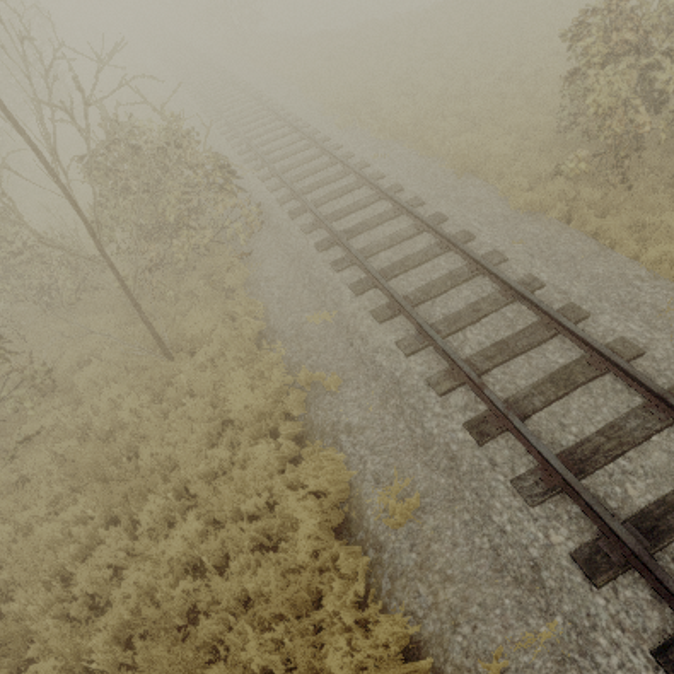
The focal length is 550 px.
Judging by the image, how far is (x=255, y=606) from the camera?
248 inches

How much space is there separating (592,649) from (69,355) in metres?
10.8

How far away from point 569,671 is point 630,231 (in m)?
7.44

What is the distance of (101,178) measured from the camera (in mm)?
11904

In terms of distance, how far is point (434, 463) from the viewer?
6.61m

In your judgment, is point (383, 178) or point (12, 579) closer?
point (12, 579)

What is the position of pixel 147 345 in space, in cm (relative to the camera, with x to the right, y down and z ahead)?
(-382, 21, 1177)

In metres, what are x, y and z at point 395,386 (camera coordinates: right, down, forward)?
(0.87, 0.72, 7.78)

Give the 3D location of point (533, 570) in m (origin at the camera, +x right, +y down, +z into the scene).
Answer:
(1.95, 2.32, 5.11)

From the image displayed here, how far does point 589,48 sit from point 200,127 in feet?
53.6

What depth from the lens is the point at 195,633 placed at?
20.5 feet

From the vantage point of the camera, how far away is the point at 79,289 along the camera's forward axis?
13.8m

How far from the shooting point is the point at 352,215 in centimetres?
1228

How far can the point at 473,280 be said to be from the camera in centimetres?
900

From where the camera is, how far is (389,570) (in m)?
5.89

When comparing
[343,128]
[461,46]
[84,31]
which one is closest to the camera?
[343,128]

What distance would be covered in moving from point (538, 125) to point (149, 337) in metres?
10.6

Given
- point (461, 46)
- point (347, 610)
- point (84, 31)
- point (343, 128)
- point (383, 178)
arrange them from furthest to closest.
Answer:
point (84, 31)
point (461, 46)
point (343, 128)
point (383, 178)
point (347, 610)

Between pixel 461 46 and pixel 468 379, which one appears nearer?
pixel 468 379

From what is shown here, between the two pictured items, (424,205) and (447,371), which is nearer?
(447,371)

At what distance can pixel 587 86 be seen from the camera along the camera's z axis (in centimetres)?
991
